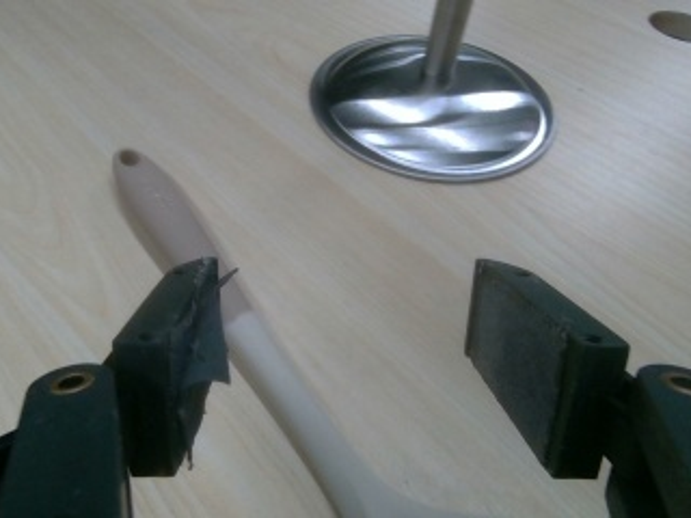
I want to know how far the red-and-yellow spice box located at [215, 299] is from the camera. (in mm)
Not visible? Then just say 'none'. none
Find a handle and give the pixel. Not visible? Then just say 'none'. [277, 365]
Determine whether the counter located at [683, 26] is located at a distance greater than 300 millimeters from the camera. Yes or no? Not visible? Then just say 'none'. yes
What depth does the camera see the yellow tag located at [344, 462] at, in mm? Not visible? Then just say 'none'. none
